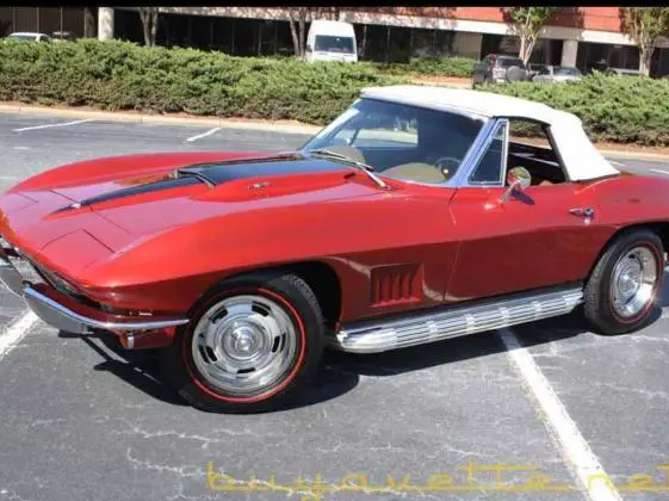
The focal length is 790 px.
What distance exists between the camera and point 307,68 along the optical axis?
59.4 ft

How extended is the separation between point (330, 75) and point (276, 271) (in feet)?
48.2

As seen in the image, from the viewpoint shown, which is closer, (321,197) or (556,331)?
(321,197)

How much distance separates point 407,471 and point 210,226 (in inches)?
53.6

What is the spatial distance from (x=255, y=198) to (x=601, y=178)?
7.91 ft

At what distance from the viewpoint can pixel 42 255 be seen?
352 centimetres

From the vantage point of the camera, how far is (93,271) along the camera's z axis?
3277 millimetres

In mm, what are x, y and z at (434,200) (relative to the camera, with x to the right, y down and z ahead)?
(530, -262, 4176)

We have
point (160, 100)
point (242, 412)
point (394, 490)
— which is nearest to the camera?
point (394, 490)

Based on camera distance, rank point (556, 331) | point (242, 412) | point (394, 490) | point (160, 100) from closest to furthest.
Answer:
point (394, 490)
point (242, 412)
point (556, 331)
point (160, 100)

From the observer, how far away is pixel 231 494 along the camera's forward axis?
10.1 feet

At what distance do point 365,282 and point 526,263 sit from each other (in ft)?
3.70

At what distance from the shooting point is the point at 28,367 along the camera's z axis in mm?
4073

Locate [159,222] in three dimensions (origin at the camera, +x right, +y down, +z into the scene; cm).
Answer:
(-79, -13, 357)

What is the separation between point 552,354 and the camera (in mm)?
4747

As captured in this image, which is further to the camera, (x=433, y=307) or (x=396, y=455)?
(x=433, y=307)

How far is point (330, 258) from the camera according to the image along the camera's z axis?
369 centimetres

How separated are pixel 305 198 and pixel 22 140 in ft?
31.4

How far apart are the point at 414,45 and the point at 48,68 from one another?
2572 cm

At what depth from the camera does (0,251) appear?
162 inches

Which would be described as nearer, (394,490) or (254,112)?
(394,490)

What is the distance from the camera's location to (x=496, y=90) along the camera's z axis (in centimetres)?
1774

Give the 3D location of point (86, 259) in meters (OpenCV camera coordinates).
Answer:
(-1.05, 0.04, 3.37)
